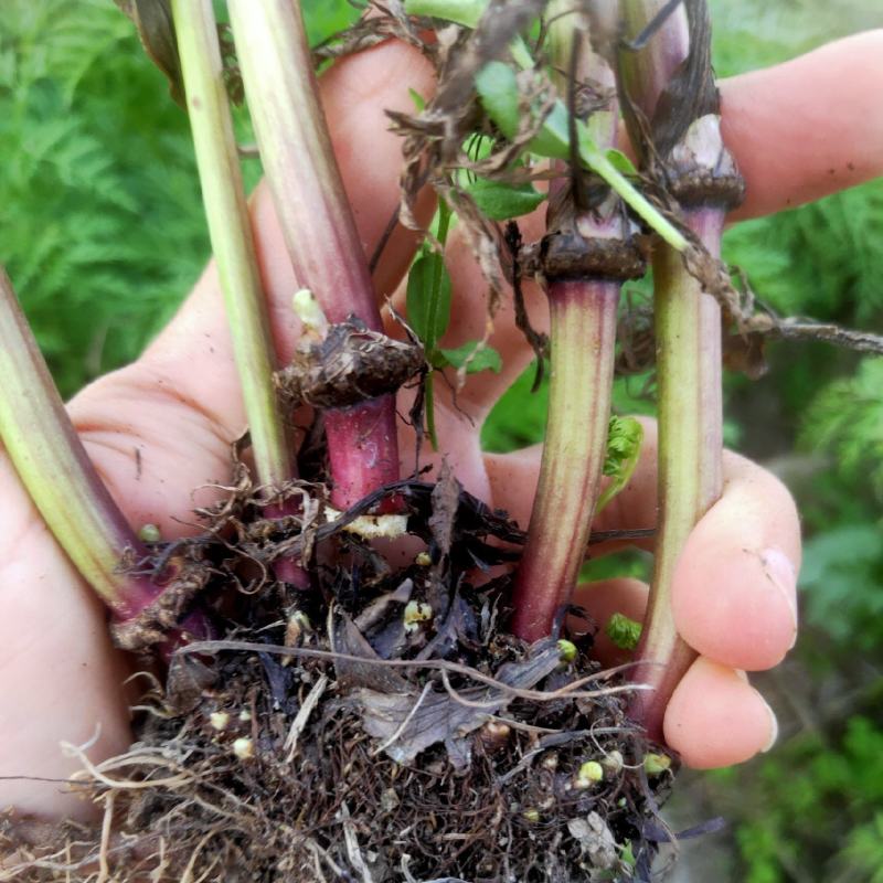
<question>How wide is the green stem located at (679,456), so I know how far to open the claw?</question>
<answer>Roughly 0.9 cm.</answer>
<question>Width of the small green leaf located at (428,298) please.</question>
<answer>Roughly 0.7 cm.</answer>
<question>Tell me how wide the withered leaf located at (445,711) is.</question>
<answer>Roughly 1.2 cm.</answer>
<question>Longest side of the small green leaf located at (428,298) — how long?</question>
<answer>Roughly 1.6 cm.</answer>
